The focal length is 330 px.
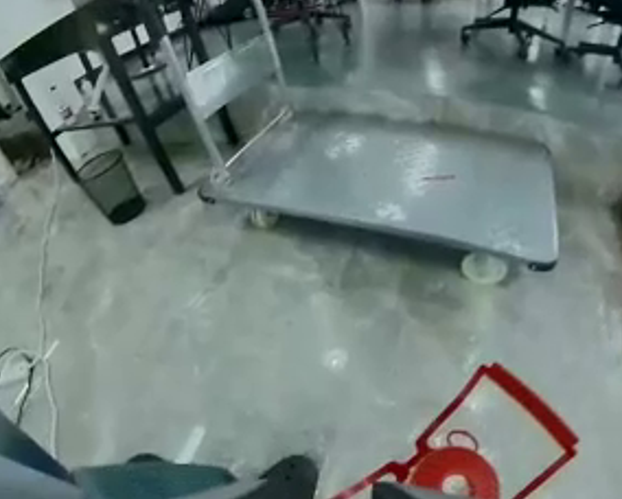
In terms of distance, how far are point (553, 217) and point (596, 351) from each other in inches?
15.11

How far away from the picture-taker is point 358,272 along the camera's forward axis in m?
1.000

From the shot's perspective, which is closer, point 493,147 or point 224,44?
point 493,147

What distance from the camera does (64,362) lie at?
94.2 centimetres

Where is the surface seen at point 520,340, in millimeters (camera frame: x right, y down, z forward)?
(547, 219, 747)

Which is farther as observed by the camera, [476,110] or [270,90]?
[270,90]

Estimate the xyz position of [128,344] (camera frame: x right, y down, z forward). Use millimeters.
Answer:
(-585, 282, 949)

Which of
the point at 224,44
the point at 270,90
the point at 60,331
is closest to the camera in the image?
the point at 60,331

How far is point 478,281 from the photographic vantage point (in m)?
0.874

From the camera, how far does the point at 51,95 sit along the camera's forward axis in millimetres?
1541

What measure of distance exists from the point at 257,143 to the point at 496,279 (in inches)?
38.18

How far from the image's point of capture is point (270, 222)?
119.5 centimetres

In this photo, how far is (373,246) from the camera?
1067 mm

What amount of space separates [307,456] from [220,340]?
41.8 centimetres

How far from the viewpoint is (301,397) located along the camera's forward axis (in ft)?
2.456

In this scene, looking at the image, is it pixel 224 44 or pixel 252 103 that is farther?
pixel 224 44

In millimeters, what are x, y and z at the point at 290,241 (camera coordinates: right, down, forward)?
(-72, -27, 1143)

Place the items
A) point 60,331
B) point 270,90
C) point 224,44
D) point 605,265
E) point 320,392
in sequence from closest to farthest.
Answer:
point 320,392 → point 605,265 → point 60,331 → point 270,90 → point 224,44

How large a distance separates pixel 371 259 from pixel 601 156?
948 millimetres

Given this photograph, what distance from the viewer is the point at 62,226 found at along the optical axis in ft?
5.092

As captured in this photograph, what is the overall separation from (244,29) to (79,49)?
2.335m

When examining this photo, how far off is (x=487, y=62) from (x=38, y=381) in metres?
2.340

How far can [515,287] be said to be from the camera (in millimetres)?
865
